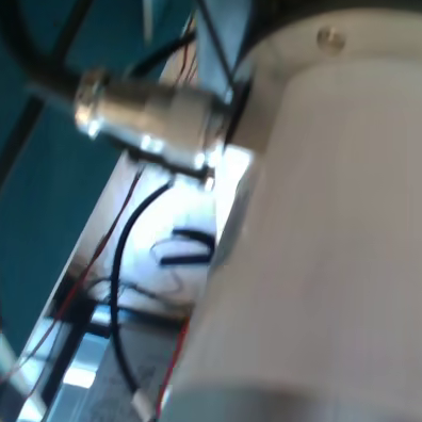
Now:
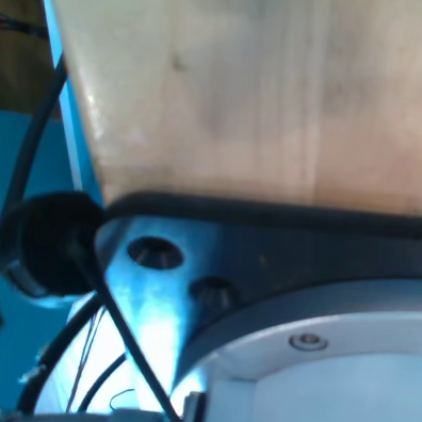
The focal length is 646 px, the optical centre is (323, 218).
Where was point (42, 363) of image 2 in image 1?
[129, 69]
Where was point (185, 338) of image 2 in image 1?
[246, 32]
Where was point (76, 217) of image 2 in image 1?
out of view
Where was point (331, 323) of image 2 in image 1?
[349, 18]
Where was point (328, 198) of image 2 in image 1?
out of view
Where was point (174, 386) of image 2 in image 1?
[230, 68]
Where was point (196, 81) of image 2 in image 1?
out of view
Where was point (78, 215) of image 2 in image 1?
out of view
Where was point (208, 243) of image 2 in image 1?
out of view
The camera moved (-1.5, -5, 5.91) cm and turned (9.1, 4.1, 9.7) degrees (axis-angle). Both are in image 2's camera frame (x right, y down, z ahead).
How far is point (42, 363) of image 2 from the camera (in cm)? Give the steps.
Match in image 1: (129, 69)
Lens distortion: small
Without the rotation = (129, 69) rotated by (-9.1, -4.1, -9.7) degrees = (68, 210)
Shift in y = 210 - 363 = -153 px
Pixels from centre = 210 - 218 = -8 px
Depth = (focal length · move down - pixels from centre · move ahead) / shift = (646 · (-5) - (-8) · 5.91) / (-153) = (-3230 - (-47.28)) / (-153) = -3182.72 / (-153) = 20.8 cm
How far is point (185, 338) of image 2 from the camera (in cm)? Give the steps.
Match in image 1: (246, 32)
Lens distortion: small
Without the rotation = (246, 32) rotated by (-9.1, -4.1, -9.7) degrees = (181, 156)
Shift in y = 156 - 338 = -182 px
Pixels from centre = 156 - 218 = -62 px
Depth = (focal length · move down - pixels from centre · move ahead) / shift = (646 · (-5) - (-62) · 5.91) / (-182) = (-3230 - (-366.42)) / (-182) = -2863.58 / (-182) = 15.7 cm
